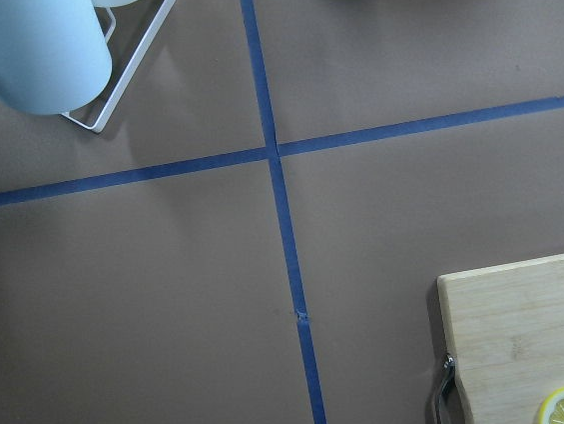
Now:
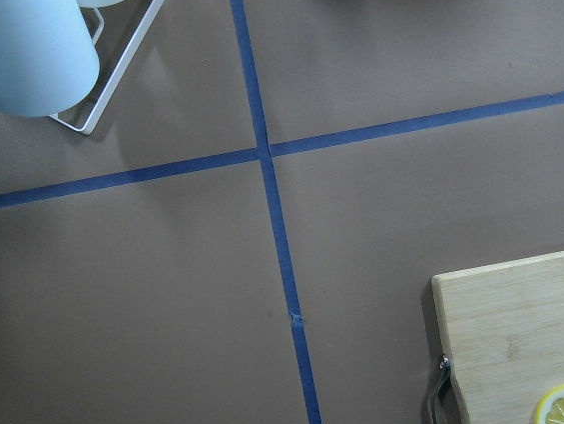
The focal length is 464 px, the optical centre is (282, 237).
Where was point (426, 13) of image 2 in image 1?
[435, 15]
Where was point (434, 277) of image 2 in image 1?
[440, 277]
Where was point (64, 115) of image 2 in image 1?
[75, 114]
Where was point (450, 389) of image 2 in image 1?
[454, 389]
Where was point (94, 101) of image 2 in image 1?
[105, 100]
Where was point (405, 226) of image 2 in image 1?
[412, 226]
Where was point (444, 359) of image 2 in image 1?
[449, 359]
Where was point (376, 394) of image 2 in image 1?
[381, 393]
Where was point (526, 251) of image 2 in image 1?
[532, 252]
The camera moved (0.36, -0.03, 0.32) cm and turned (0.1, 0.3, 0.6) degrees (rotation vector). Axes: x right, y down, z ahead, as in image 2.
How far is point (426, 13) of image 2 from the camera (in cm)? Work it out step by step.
In image 1: (435, 15)
Lens distortion: small
Corrected for the turn = (435, 15) rotated by (-0.1, -0.3, -0.6) degrees = (430, 15)
Shift in x = 430 - 426 = 4 px, too small to triangulate
Depth ≈ 36.8 cm
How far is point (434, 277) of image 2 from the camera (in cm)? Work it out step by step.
In image 1: (440, 277)
Lens distortion: small
Corrected for the turn = (440, 277) rotated by (-0.1, -0.3, -0.6) degrees = (438, 276)
Shift in x = 438 - 434 = 4 px, too small to triangulate
Depth ≈ 36.3 cm
